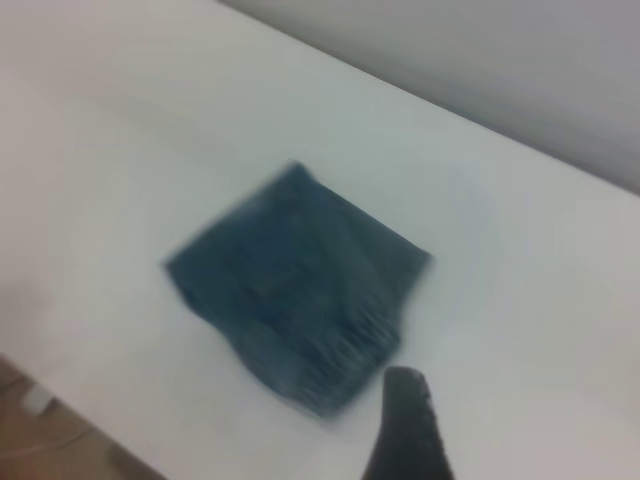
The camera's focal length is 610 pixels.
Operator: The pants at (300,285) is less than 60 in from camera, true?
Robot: yes
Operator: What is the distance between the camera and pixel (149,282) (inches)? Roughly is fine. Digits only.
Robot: 27
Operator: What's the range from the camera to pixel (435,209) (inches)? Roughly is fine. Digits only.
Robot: 29
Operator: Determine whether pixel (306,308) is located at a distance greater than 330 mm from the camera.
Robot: yes
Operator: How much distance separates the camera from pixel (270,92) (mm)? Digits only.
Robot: 840
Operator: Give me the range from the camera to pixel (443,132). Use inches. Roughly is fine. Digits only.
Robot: 31
